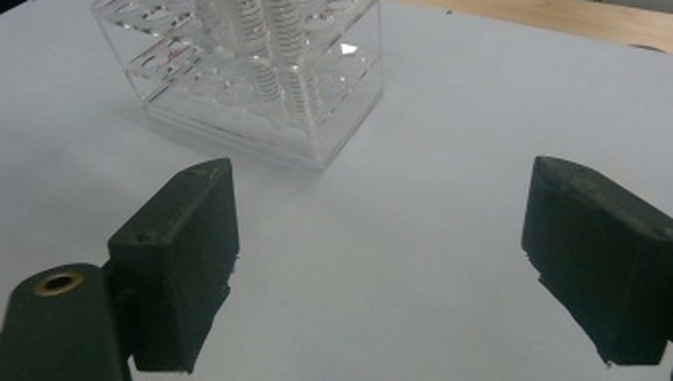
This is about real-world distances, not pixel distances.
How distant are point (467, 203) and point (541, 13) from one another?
255 mm

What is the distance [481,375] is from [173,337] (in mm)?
141

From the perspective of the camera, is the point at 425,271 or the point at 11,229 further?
the point at 11,229

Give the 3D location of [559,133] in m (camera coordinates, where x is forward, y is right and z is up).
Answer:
(0.257, 0.135, 0.034)

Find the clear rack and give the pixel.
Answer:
[257,101]

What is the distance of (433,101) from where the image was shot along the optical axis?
0.946 feet

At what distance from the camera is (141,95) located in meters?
0.32

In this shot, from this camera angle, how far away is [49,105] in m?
0.33

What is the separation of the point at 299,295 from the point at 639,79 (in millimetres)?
263

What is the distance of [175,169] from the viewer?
27.0 cm

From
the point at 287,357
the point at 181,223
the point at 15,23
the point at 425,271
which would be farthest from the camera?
the point at 15,23

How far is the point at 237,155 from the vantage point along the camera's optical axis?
0.894ft

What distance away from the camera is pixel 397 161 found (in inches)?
10.06

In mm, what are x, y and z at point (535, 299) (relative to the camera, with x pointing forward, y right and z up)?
(192, 89, -49)

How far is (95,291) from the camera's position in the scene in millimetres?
67

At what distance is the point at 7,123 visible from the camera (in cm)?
31.8

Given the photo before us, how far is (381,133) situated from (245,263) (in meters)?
0.12

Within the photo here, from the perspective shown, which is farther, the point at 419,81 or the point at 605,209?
the point at 419,81
